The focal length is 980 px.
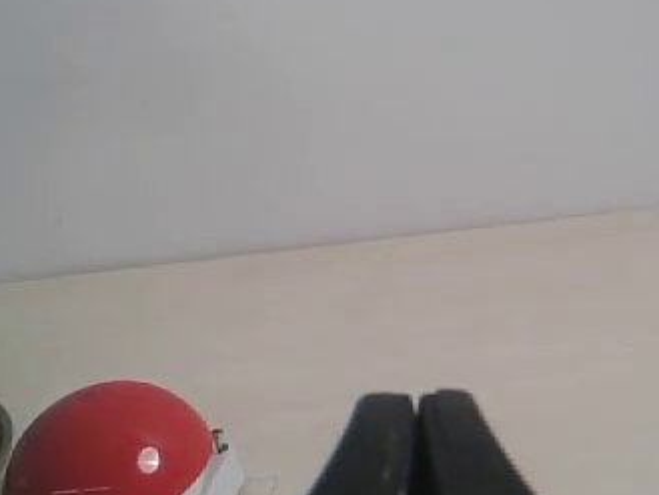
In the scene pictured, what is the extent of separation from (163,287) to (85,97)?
0.483ft

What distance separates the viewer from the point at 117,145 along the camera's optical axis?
73.2 cm

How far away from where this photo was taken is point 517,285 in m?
0.613

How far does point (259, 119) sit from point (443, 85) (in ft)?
0.440

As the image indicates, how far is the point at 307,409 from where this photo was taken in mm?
538

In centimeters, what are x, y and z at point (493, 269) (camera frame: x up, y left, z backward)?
(-1.5, -10.7, -64.0)

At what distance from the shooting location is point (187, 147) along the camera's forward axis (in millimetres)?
722

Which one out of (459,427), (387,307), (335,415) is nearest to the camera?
(459,427)

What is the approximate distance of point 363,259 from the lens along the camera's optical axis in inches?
27.45

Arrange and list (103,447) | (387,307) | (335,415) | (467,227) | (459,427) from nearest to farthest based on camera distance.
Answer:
(459,427)
(103,447)
(335,415)
(387,307)
(467,227)

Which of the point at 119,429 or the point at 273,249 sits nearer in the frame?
the point at 119,429

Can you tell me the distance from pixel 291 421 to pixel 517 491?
446 mm

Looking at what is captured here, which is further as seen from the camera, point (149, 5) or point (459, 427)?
point (149, 5)

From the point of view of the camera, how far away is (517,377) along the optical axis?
51.8 centimetres

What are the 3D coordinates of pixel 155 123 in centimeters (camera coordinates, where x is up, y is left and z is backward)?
(9.0, 12.5, -71.8)

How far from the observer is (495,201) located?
2.277 feet

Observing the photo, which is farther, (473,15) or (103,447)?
(473,15)

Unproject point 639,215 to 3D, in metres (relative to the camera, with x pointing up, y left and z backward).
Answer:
(0.022, -0.214, -0.667)

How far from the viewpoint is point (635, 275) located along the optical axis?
23.25 inches

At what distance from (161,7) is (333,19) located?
11.9cm

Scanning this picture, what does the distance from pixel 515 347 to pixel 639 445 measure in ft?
0.368

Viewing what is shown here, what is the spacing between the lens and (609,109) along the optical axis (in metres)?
0.645

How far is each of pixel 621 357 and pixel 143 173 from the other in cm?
38.5
